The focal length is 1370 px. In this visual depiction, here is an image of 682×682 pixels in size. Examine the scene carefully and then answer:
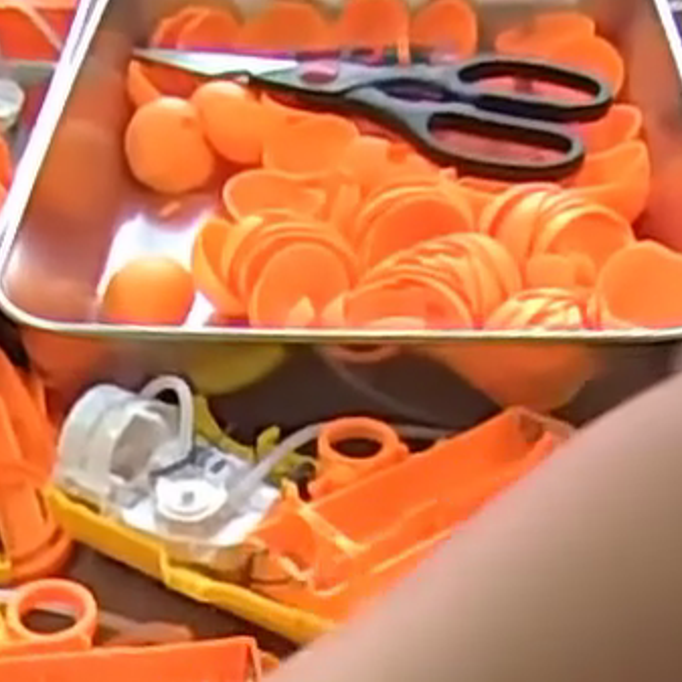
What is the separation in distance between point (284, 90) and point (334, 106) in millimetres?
25

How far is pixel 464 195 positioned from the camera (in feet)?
1.699

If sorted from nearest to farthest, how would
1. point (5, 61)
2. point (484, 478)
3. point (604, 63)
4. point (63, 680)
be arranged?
point (63, 680), point (484, 478), point (604, 63), point (5, 61)

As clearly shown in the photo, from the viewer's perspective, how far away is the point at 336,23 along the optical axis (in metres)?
0.650

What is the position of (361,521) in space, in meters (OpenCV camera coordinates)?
(0.006, 0.051, 0.387)

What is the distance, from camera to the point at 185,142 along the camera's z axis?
57.3 centimetres

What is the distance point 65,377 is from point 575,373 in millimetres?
162

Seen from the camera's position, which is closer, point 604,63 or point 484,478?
point 484,478

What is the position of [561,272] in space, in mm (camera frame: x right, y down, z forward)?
(74, -23, 473)

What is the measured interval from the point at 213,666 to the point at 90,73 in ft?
1.085

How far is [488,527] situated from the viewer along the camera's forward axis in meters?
0.280

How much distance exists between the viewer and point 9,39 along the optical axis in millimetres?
658

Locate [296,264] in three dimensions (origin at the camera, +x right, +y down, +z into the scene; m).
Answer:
(-0.016, -0.027, 0.486)

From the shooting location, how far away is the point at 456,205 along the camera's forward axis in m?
0.511

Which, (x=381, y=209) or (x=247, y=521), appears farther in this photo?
(x=381, y=209)

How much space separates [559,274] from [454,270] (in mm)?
35

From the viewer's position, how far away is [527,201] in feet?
1.653

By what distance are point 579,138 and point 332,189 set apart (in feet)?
0.341

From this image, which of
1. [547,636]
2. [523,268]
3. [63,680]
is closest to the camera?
[547,636]

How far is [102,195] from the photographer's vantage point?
1.897 ft

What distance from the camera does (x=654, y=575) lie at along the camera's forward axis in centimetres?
27.9

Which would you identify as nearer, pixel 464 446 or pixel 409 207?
pixel 464 446

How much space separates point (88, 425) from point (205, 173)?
204 millimetres
